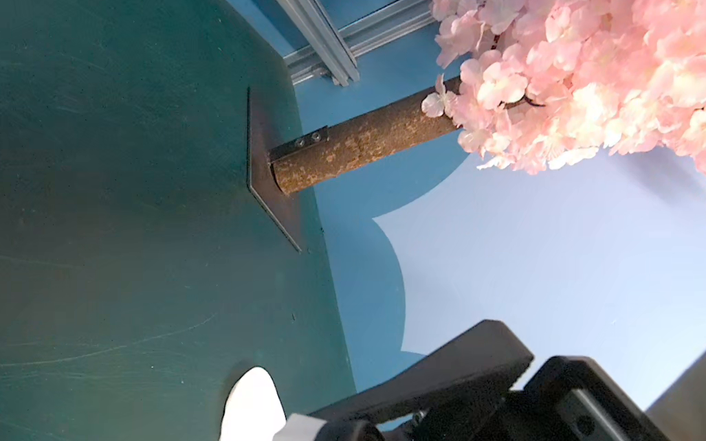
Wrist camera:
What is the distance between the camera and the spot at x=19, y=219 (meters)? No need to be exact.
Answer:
0.21
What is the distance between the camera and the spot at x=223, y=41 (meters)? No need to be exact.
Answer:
0.50
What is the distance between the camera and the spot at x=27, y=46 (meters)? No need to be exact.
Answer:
0.24
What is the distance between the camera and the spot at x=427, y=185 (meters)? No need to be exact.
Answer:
0.73
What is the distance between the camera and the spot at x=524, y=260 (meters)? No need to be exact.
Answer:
0.71
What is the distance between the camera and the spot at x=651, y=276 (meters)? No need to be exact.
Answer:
0.69
